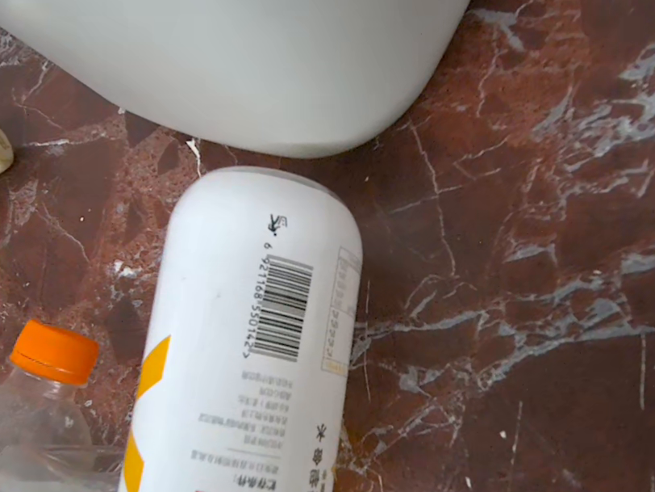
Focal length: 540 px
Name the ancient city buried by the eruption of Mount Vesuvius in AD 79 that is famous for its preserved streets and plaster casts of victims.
Pompeii
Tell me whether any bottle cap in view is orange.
Yes, one is orange.
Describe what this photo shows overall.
A white bottle with a barcode and printed text lies on a reddish-brown, marble-like surface with pale veins. Part of a clear bottle with an orange cap is at the lower left. A large, smooth white object fills much of the top edge.
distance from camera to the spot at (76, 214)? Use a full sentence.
The z-distance from the camera to the spot at (76, 214) is 0.305 meters.
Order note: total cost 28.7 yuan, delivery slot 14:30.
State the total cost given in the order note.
The total cost is 28.7 yuan.
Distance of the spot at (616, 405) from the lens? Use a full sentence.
The photo places the spot at (616, 405) at a depth of 0.163 meters.
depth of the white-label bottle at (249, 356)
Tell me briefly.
The depth of the white-label bottle at (249, 356) is 0.154 meters.
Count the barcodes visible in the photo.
There is one barcode.
